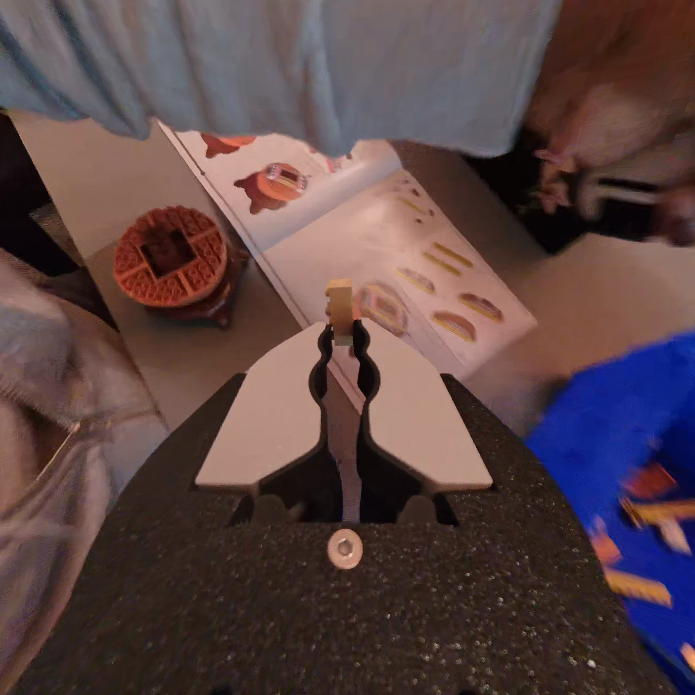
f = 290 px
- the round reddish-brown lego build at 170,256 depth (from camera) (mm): 211
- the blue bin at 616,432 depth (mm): 147
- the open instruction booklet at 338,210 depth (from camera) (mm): 285
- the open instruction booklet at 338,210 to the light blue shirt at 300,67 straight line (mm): 189
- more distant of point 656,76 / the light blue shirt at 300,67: light blue shirt at 300,67
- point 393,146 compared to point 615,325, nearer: point 615,325
